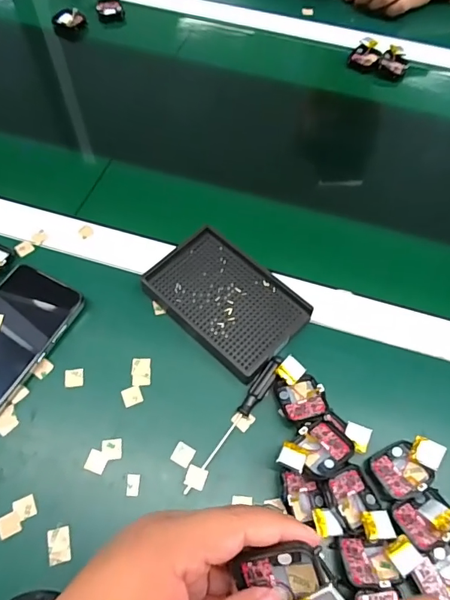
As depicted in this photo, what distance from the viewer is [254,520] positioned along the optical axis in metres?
0.217

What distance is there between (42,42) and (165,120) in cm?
30.4

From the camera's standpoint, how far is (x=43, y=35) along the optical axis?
0.773 meters

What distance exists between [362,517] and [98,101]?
0.906 m

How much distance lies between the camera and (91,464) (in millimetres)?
352

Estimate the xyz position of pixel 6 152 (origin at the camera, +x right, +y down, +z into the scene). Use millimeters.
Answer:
(-281, -189, 571)

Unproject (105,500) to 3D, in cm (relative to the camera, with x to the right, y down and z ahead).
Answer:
(-9.2, 15.4, 34.2)

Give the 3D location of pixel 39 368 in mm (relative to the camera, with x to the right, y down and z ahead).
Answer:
(-161, 59, 386)

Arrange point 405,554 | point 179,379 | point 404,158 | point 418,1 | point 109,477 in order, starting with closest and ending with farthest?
point 405,554, point 109,477, point 179,379, point 418,1, point 404,158

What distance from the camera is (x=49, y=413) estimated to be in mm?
372

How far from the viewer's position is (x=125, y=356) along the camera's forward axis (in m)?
0.396

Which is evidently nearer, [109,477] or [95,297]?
[109,477]

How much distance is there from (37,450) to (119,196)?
283mm

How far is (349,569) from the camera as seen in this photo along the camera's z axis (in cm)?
31.3

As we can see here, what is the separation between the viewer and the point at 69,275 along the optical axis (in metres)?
0.424

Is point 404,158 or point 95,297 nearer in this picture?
point 95,297

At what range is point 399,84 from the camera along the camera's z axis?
0.607 metres

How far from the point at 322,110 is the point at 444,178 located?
12.69 inches

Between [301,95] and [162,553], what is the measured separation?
40.59 inches

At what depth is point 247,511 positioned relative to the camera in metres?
0.218

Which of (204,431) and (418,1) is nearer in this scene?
(204,431)

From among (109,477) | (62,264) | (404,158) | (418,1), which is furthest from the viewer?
(404,158)

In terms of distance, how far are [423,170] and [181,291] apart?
0.853 m
